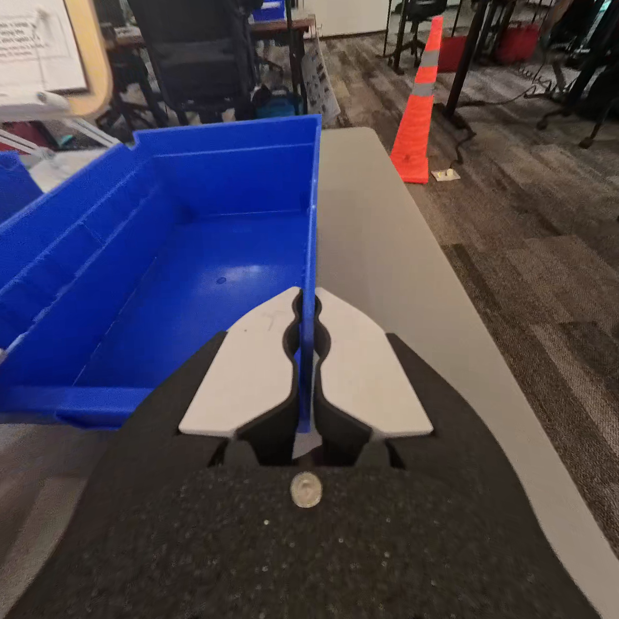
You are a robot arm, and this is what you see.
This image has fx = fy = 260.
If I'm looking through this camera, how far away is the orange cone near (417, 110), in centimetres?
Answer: Looks like 145.6 cm.
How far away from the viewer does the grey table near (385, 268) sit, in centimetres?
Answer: Approximately 29.4 cm.
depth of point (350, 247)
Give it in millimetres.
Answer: It's roughly 319 mm from the lens.
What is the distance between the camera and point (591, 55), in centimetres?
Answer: Somewhere near 194.7 cm.
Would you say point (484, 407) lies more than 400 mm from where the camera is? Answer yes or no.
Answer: No.
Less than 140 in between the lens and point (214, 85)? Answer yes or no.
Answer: Yes.
